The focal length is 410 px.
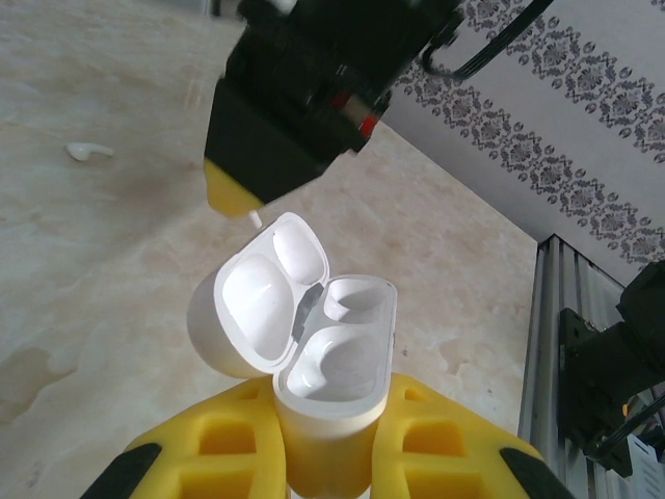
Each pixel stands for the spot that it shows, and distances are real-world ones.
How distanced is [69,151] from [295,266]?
0.28 m

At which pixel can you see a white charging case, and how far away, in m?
(335, 358), 0.085 m

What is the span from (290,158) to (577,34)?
582 millimetres

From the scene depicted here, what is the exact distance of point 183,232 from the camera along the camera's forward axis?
0.31 m

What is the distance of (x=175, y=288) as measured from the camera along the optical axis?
0.893 ft

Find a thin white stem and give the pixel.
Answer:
(256, 216)

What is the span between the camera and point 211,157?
186 mm

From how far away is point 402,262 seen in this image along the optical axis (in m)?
0.42

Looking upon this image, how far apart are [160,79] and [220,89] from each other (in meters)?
0.32

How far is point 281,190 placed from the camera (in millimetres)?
188

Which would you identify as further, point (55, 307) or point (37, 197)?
point (37, 197)

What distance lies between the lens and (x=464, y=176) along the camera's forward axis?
706mm

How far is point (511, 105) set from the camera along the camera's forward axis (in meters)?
0.63

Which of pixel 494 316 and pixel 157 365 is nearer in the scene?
pixel 157 365

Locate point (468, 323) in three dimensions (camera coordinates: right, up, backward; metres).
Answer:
(0.140, -0.070, -0.401)

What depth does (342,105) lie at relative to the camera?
0.16m

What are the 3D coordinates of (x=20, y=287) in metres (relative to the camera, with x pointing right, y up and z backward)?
(-0.171, -0.019, -0.226)

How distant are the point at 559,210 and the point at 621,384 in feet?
1.14

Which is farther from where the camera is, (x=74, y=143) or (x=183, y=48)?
(x=183, y=48)
